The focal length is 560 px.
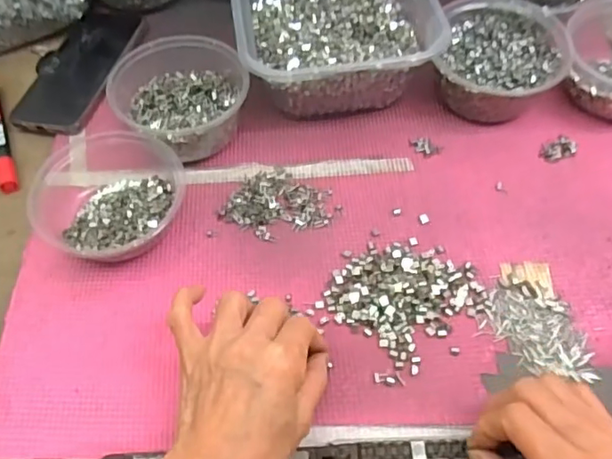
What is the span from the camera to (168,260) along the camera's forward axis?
43.4 cm

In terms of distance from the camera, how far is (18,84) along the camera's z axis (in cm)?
55.5

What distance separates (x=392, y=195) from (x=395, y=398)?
166 millimetres

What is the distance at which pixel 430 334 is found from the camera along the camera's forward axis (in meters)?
0.395

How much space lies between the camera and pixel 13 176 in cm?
48.4

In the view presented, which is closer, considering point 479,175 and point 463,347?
point 463,347

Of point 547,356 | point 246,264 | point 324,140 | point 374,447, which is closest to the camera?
point 374,447

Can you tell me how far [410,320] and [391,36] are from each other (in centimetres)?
26.6

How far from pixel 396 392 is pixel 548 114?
294mm

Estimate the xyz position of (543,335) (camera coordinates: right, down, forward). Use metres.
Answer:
(0.162, 0.073, 0.394)

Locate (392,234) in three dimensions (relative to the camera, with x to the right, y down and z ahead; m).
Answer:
(0.067, 0.004, 0.442)

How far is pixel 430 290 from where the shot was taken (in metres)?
0.407

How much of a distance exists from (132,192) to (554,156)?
35.3 cm

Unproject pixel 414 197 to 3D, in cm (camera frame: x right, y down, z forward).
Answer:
(8.8, -2.6, 46.1)

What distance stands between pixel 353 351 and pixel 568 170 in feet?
0.799

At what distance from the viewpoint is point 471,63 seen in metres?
0.483

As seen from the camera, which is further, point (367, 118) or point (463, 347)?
point (367, 118)

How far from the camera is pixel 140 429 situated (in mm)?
364

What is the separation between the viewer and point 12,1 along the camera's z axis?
54.7 cm

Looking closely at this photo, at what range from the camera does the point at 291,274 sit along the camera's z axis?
42.7 cm

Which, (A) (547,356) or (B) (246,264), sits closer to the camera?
(A) (547,356)

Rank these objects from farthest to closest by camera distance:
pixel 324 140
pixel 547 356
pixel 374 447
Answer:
pixel 324 140, pixel 547 356, pixel 374 447

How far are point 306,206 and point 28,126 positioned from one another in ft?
0.898
